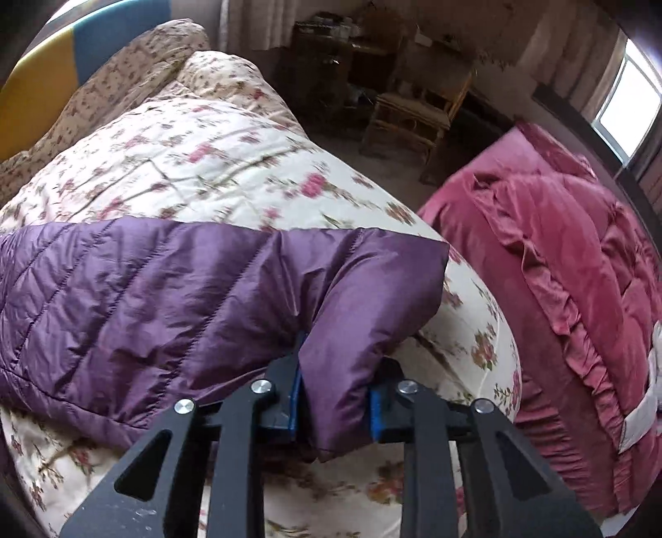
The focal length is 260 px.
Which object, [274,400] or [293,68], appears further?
[293,68]

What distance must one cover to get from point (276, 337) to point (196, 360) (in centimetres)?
3.7

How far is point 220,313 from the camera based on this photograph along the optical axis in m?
0.105

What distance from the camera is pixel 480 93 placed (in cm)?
142.8

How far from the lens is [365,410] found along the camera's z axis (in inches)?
2.88

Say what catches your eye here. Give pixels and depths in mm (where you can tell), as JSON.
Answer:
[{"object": "red ruffled blanket", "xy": [558, 257]}, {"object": "wicker chair", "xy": [413, 112], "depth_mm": 942}]

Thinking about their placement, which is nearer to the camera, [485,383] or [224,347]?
[224,347]

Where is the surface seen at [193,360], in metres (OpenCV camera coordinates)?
(-0.058, 0.035, 0.093)

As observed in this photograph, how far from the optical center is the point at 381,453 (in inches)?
4.06

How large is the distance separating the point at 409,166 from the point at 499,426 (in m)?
1.410

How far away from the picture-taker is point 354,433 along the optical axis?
70mm

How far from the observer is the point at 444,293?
159 mm

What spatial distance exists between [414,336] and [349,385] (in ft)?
0.259

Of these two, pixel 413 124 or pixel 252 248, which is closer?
pixel 252 248

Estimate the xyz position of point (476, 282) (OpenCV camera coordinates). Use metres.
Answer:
(0.117, 0.004, 0.179)

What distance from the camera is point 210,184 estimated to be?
0.586ft

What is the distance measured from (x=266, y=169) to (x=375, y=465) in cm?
22.3

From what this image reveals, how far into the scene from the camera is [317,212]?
0.181 meters
